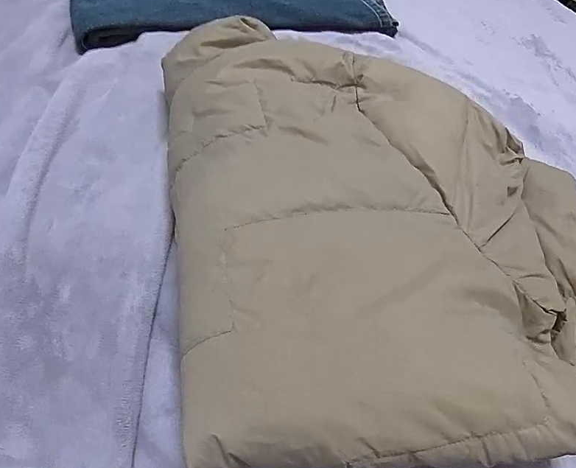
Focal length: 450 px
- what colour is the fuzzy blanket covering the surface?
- it's a pale lavender-white.
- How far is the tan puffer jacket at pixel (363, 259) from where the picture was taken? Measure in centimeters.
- About 22.3 cm from the camera.
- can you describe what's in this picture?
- a folded, quilted tan garment that looks like a puffer jacket is lying on a soft, pale blanket. behind it, at the top edge, there's part of a folded blue denim item.
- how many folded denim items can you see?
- just one
